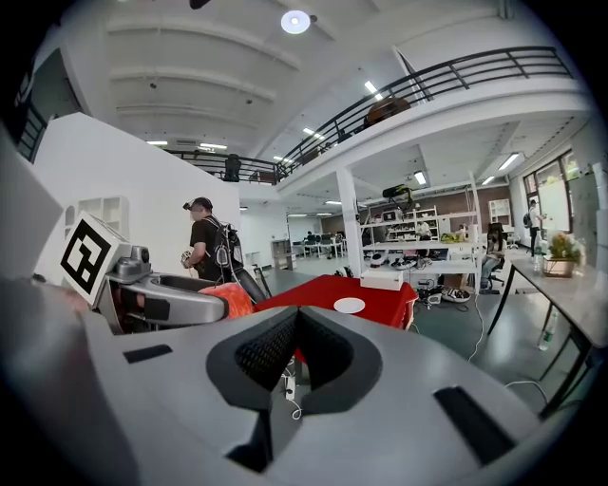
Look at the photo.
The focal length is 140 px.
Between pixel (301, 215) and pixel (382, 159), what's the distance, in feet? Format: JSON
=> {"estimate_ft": 14}
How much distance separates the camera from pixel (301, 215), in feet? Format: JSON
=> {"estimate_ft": 21}
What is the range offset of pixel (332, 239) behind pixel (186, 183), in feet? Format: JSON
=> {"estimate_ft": 15}
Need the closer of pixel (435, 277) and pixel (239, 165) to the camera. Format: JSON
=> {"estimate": "pixel (435, 277)"}
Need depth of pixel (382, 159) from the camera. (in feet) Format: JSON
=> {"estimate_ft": 9}
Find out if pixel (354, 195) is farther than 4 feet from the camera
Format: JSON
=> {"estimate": true}
